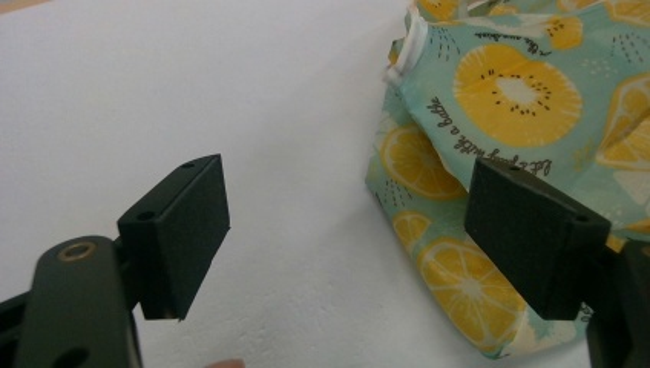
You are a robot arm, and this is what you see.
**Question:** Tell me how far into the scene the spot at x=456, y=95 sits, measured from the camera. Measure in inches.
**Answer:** around 5.1 in

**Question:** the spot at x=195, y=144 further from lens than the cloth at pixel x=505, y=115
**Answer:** yes

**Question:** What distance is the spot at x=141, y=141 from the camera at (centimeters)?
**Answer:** around 20.2 cm

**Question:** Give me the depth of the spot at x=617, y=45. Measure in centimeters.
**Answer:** around 14.1 cm

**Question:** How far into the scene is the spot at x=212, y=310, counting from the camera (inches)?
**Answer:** around 5.9 in

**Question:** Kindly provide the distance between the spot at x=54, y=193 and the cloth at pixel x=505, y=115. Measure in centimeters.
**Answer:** around 22.5 cm

